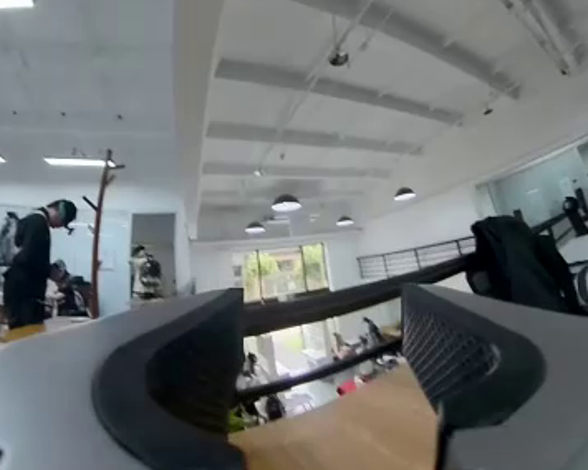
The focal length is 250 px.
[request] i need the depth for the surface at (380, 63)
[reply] 302.7 centimetres.
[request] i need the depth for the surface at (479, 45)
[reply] 245.6 centimetres.
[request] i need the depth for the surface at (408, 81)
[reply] 348.4 centimetres.
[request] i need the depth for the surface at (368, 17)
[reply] 209.0 centimetres.
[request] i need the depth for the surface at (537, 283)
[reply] 85.7 centimetres.
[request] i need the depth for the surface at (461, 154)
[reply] 553.7 centimetres.
